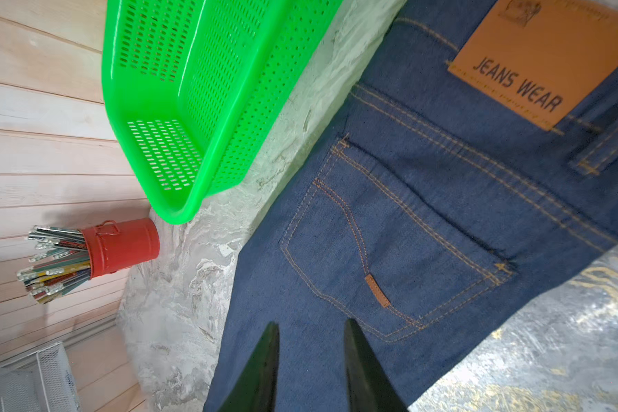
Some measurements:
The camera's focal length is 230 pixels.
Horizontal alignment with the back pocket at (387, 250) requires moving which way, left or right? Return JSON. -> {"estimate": "right"}
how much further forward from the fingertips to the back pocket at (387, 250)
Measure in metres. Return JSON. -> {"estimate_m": 0.096}
